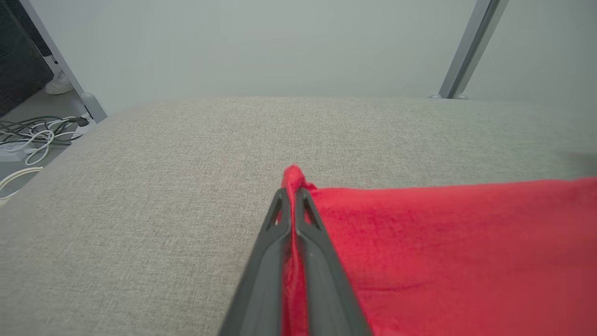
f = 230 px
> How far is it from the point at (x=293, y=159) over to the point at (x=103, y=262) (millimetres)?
157
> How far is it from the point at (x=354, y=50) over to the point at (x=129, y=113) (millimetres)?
440
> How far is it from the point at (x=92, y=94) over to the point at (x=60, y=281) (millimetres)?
672
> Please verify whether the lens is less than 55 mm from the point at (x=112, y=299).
No
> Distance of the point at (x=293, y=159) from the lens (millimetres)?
212
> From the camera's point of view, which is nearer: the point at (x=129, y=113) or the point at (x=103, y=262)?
point at (x=103, y=262)
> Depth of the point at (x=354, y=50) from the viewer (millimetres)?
499
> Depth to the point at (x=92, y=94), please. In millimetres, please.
604
